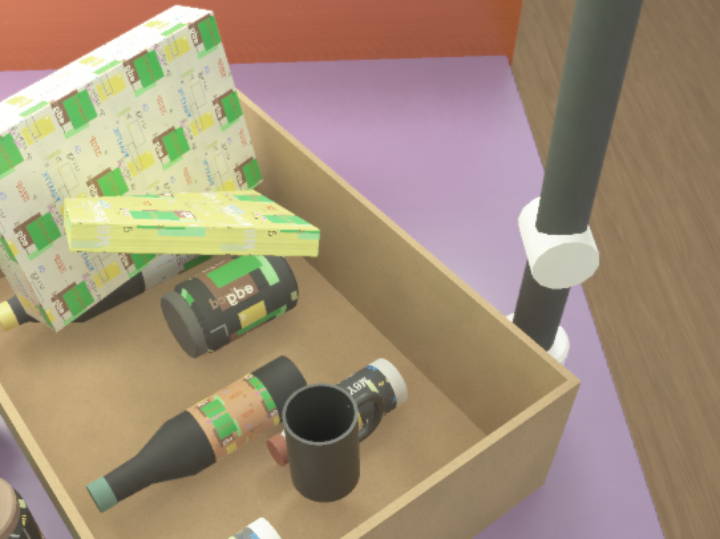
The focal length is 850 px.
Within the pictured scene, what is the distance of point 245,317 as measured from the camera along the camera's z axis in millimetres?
906

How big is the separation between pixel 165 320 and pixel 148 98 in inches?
10.42

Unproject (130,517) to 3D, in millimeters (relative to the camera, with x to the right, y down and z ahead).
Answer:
(-221, 238, 796)

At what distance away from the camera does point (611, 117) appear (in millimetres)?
698

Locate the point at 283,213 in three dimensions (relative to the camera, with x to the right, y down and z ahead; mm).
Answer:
(-76, -55, 838)

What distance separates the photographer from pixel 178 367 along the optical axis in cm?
92.4

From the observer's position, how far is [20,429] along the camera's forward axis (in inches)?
26.30

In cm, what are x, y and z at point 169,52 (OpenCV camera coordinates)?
(-18.8, -21.3, 83.9)

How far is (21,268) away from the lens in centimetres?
78.2

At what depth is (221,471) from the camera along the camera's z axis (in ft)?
2.734

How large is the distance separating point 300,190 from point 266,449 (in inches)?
11.73

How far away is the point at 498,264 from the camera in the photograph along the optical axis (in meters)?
1.048

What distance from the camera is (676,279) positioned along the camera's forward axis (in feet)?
7.555

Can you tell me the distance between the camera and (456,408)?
0.894 meters
